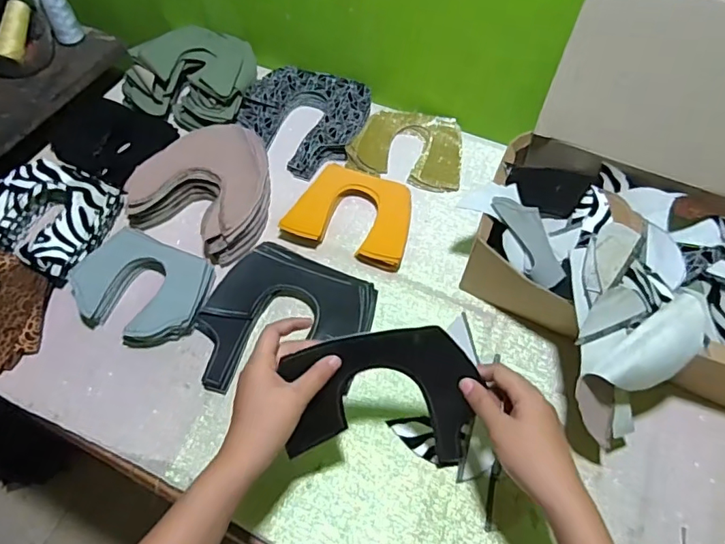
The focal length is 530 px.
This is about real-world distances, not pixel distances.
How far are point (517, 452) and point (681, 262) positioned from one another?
32.0 cm

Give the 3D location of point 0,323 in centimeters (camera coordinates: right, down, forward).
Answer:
(-41.2, 5.6, 59.8)

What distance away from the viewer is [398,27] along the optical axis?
700 mm

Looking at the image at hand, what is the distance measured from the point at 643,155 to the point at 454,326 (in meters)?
0.299

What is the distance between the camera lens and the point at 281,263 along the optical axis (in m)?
0.640

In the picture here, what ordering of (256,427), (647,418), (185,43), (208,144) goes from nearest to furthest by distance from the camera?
1. (256,427)
2. (647,418)
3. (208,144)
4. (185,43)

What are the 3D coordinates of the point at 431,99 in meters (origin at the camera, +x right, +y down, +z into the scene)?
(0.103, -0.260, 0.770)

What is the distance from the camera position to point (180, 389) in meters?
0.589

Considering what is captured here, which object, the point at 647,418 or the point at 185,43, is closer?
the point at 647,418

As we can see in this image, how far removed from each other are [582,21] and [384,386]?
0.459m

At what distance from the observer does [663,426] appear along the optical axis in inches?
22.70

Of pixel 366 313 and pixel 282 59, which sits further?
pixel 282 59

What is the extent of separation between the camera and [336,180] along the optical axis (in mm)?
712

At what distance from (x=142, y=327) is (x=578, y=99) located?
1.858ft

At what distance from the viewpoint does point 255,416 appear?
0.430 meters

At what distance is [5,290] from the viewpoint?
2.022 feet

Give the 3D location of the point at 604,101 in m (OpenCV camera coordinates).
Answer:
(0.279, -0.199, 0.601)

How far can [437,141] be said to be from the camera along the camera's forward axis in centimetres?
76.0

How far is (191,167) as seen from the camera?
686mm

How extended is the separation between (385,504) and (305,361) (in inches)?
7.33

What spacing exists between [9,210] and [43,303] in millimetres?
133

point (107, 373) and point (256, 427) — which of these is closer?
point (256, 427)

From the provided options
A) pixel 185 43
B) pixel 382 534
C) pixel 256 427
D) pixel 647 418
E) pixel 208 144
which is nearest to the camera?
pixel 256 427
